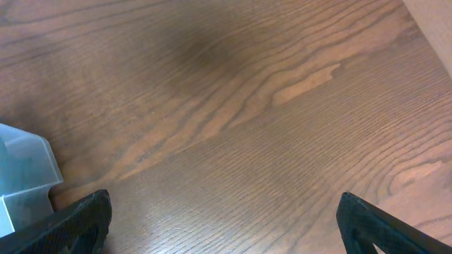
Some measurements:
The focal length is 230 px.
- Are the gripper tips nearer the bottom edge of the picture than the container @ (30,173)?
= yes
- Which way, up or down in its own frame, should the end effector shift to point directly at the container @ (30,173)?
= down
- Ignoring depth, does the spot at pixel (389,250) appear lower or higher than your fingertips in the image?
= lower
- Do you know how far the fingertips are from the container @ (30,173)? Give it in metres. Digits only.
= 0.246
